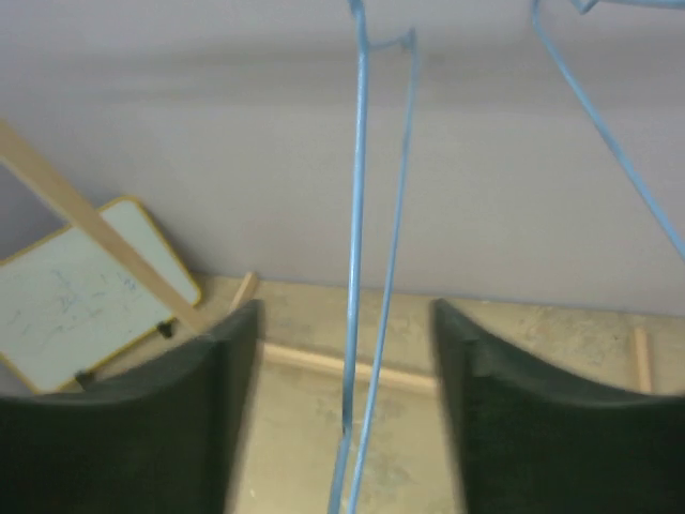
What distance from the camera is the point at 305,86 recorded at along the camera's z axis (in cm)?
42.7

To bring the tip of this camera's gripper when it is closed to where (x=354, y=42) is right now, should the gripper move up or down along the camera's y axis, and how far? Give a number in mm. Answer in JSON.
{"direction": "up", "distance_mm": 216}

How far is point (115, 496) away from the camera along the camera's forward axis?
0.062 meters

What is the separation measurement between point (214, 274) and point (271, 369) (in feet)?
0.790

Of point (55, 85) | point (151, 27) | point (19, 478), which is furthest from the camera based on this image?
point (55, 85)

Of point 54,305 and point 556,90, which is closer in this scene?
point 556,90

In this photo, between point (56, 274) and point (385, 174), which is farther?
point (56, 274)

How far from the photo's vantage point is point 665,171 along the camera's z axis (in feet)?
1.320

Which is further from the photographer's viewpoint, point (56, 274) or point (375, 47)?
point (56, 274)

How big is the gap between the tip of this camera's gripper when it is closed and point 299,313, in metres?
0.558

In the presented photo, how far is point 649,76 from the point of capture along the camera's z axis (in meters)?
0.339

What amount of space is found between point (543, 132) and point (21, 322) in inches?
30.11

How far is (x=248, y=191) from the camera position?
581 millimetres

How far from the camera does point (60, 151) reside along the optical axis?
0.607m

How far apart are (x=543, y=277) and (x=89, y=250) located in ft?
2.232

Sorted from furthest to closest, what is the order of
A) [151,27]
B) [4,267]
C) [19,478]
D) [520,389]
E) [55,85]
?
1. [4,267]
2. [55,85]
3. [151,27]
4. [520,389]
5. [19,478]

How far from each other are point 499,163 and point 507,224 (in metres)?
0.094

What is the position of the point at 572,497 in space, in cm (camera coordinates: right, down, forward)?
(3.3, 3.5, 6.1)

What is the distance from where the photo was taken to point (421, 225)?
550 mm

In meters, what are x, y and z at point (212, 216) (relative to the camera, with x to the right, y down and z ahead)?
(-0.212, -0.071, 0.650)

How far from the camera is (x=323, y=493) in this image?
52.6 centimetres

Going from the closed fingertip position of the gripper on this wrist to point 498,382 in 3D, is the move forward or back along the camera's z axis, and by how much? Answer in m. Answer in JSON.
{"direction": "back", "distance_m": 0.068}

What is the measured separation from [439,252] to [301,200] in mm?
202

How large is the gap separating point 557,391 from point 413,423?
523 millimetres

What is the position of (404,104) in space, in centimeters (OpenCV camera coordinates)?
(5.4, -15.7, 41.7)

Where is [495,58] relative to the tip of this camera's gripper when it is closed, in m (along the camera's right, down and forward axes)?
(0.126, -0.192, 0.209)

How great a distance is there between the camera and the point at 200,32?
41.0 cm
